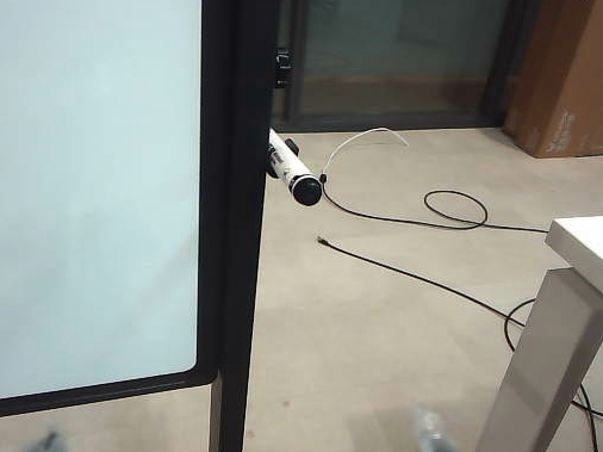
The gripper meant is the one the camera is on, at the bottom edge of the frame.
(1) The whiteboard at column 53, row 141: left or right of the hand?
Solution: I'm going with left.
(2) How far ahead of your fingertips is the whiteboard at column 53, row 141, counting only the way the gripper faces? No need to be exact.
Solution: 19 centimeters in the pointing direction.
